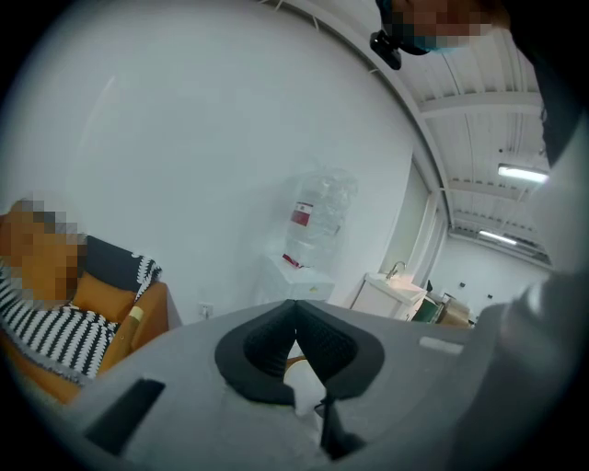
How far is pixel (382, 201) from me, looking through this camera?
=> 45.4 inches
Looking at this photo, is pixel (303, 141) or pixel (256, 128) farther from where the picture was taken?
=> pixel (303, 141)
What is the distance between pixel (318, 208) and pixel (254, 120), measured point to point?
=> 22.3 inches
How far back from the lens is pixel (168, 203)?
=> 20.6 inches
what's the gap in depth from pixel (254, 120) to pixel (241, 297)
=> 7.9 inches
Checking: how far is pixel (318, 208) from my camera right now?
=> 23.5 inches
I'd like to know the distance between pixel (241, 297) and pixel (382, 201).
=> 54.6 inches
